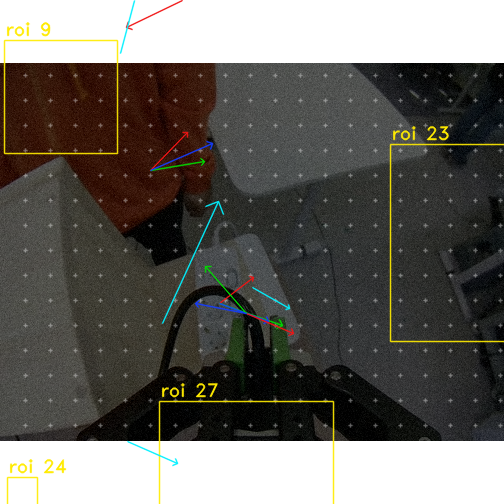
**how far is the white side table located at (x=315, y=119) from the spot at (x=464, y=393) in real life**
172.6 centimeters

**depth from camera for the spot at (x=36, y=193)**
17.6 centimeters

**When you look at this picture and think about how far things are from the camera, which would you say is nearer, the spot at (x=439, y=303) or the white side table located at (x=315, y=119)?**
the white side table located at (x=315, y=119)

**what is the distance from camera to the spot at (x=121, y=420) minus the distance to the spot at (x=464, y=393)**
-117.0 centimeters

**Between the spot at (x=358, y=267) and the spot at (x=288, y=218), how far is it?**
47.1 centimeters

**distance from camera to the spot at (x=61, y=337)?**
14.2 centimeters

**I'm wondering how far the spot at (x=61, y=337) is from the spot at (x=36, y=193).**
11.9 centimeters

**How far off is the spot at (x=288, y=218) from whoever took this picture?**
159.2 centimeters

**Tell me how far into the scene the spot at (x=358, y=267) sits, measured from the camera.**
150.1 centimeters

